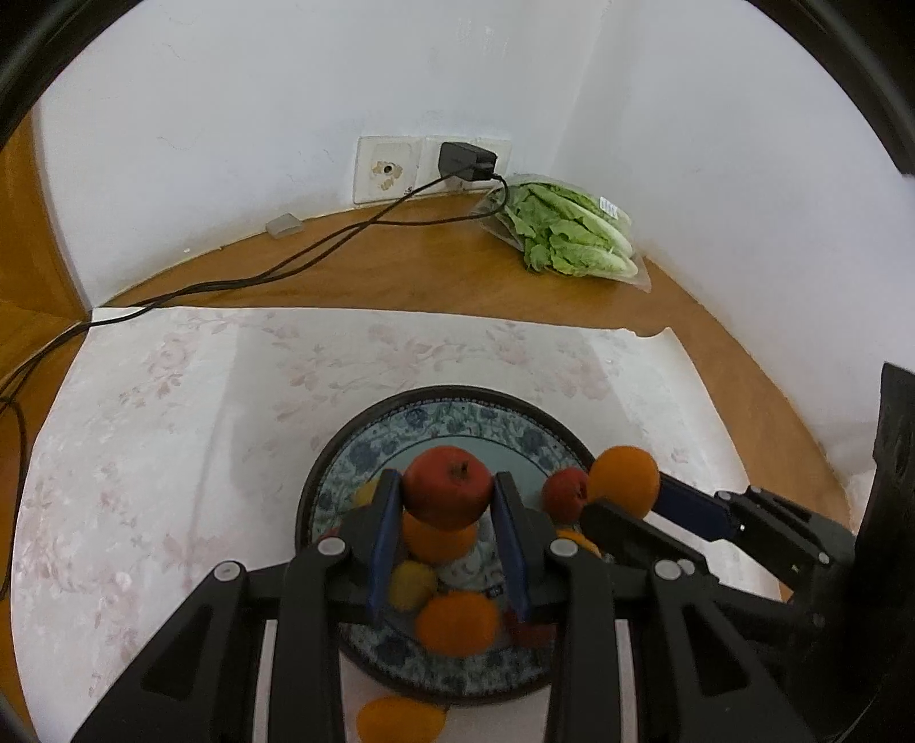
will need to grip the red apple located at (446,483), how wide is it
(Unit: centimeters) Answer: around 2.8 centimetres
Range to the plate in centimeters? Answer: around 21.1 centimetres
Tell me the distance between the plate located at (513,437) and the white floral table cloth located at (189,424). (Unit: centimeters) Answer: around 20.3 centimetres
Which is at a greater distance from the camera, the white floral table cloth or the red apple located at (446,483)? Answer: the white floral table cloth
